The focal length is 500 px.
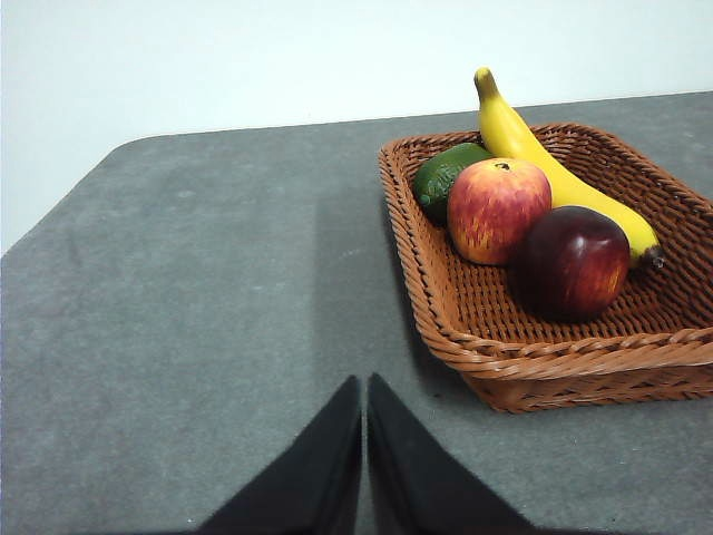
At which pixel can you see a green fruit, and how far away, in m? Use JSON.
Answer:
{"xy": [443, 173], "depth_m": 0.387}

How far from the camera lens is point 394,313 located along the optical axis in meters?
0.335

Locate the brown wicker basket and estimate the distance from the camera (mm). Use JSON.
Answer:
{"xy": [524, 363], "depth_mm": 208}

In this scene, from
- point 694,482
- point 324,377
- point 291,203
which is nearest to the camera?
point 694,482

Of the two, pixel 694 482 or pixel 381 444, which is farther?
pixel 694 482

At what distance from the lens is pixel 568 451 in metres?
0.240

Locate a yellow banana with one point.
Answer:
(553, 171)

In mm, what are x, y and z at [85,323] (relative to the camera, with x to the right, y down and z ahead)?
(-190, 38, 345)

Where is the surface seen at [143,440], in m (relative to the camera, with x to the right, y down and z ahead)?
(-0.113, 0.088, 0.259)

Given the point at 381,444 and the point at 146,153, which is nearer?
the point at 381,444

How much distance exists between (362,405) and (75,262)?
289 millimetres

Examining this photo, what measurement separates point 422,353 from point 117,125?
58.3 centimetres

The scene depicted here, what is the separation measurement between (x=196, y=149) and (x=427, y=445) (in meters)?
0.630

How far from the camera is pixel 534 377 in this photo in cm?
20.8

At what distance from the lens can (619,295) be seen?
1.056 ft

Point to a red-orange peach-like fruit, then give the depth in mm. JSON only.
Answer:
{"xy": [496, 210], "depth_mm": 322}

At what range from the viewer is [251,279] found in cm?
38.1

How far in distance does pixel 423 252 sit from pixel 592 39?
56.9cm

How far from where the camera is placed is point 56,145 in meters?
0.690

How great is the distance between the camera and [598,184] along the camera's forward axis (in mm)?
409

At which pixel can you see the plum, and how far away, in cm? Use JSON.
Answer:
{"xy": [572, 262], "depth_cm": 27.4}

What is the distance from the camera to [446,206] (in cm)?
38.3
